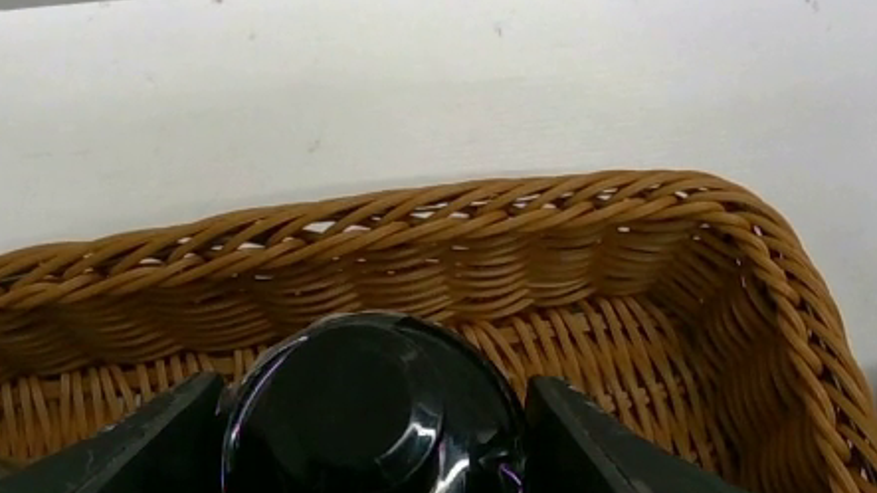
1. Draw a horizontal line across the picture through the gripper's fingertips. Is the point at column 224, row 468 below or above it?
Below.
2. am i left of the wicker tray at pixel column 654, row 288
Yes.
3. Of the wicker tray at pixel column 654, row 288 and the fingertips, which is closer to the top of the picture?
The wicker tray at pixel column 654, row 288.
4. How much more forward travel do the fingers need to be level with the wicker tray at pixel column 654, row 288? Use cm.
8.3 cm.
